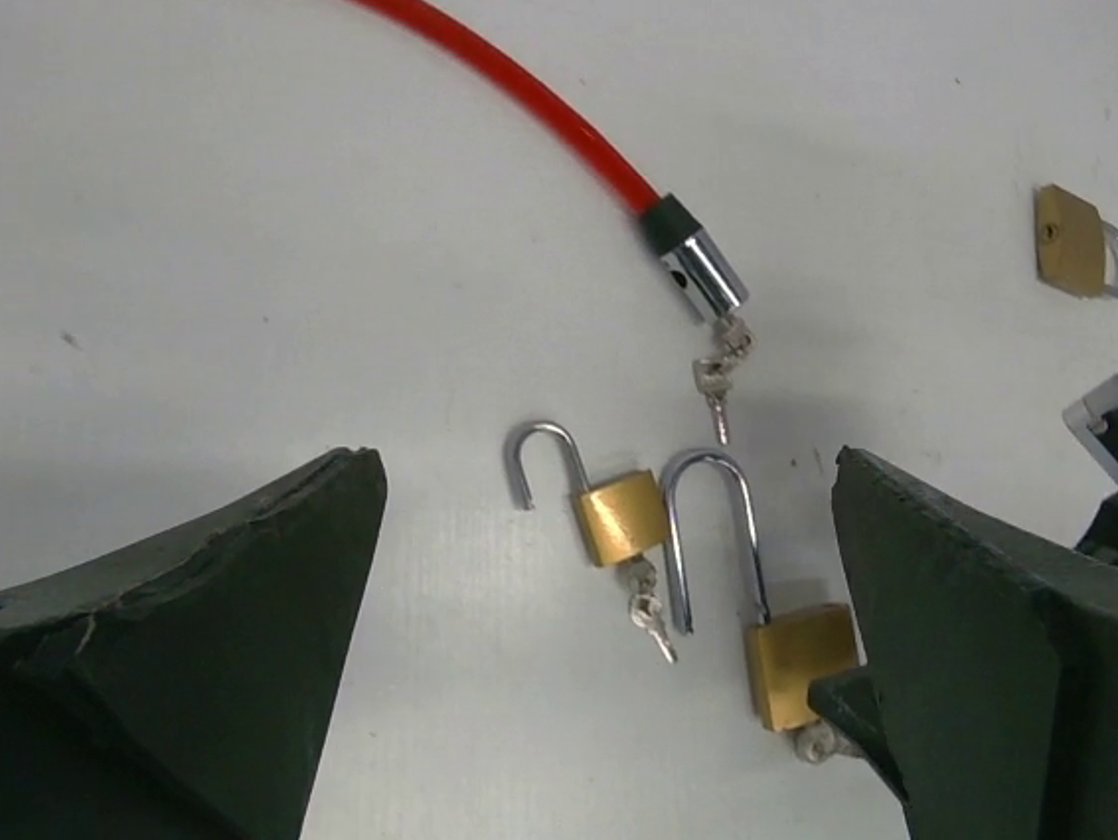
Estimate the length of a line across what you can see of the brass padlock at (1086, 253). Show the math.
Physical size ≈ 6.6 cm
Endpoints: (1086, 202), (1086, 297)
Size in pixels = 297 - 202 = 95 px
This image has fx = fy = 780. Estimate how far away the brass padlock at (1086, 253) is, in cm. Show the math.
Distance = focal length * physical size / size in pixels = 780 * 6.6 / 95 = 54.2 cm
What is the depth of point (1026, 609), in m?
0.079
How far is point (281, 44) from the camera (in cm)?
30.0
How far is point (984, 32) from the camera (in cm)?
52.7
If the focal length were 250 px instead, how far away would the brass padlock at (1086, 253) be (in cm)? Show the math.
Distance = focal length * physical size / size in pixels = 250 * 6.6 / 95 = 17.4 cm
